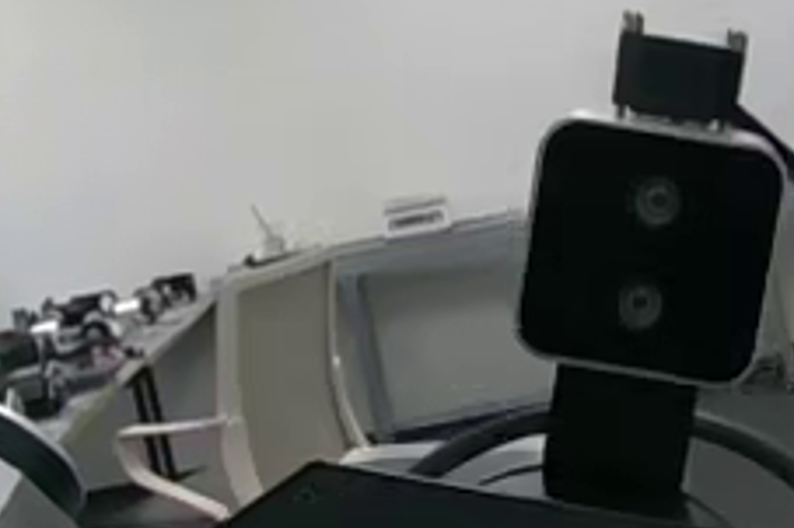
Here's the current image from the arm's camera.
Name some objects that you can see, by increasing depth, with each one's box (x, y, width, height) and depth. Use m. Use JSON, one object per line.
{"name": "black camera", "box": [518, 115, 266, 270], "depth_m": 0.231}
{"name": "white chair", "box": [115, 248, 312, 273], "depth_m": 2.988}

